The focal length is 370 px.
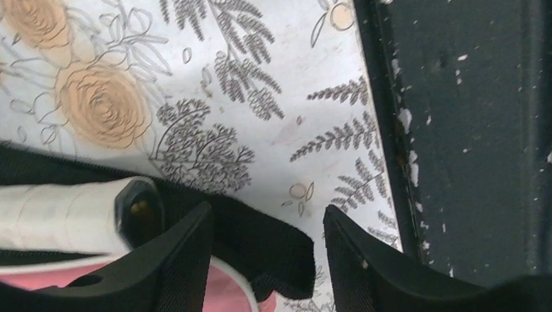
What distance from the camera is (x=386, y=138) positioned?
0.142 metres

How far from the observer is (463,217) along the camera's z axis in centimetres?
15.2

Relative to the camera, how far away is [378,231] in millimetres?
164

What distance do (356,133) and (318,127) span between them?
0.015m

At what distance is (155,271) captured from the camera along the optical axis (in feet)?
0.258

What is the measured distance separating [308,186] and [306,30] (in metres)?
0.064

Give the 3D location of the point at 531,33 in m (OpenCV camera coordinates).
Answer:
(0.081, -0.039, 0.116)

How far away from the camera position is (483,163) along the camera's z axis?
0.457ft

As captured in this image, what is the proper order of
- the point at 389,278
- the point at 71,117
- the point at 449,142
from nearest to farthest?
the point at 389,278, the point at 449,142, the point at 71,117

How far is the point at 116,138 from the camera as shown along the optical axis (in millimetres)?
160

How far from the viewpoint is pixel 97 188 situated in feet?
0.442

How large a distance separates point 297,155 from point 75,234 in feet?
0.291

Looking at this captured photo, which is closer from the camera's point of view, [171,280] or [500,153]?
[171,280]

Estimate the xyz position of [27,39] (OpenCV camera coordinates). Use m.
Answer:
(-0.099, -0.046, 0.144)

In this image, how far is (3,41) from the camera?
0.146 meters

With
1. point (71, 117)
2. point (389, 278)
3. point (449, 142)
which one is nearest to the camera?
point (389, 278)

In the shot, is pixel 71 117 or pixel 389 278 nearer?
pixel 389 278

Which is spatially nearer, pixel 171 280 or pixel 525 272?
pixel 171 280

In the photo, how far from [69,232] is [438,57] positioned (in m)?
0.144

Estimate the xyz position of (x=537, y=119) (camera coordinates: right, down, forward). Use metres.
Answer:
(0.092, -0.013, 0.128)

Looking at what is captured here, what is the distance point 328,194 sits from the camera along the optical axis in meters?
0.158

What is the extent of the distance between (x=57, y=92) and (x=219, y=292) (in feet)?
0.361

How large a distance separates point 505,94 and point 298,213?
93 mm
